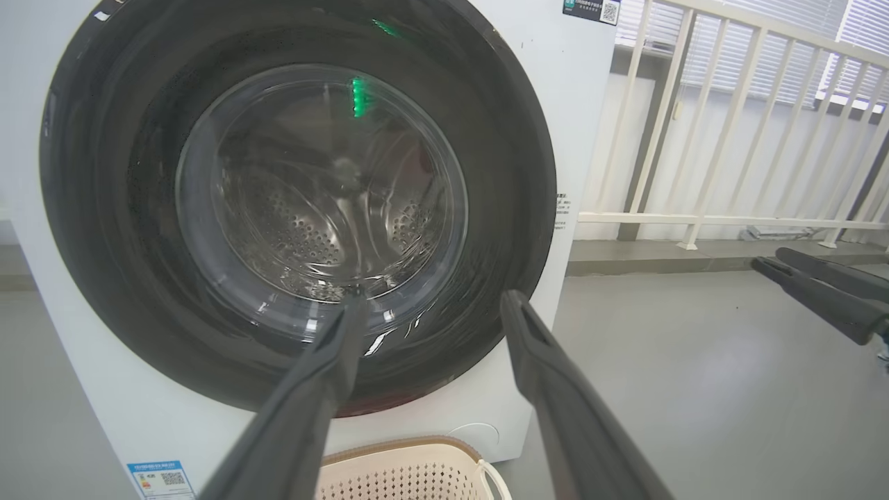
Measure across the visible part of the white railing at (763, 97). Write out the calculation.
Actual size ~ 94.2 cm
Endpoints: (732, 225), (782, 23)
Apparent size = sqrt((782 - 732)**2 + (225 - 23)**2) = 208 px
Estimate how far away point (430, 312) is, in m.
0.44
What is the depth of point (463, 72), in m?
0.31
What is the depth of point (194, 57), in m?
0.26
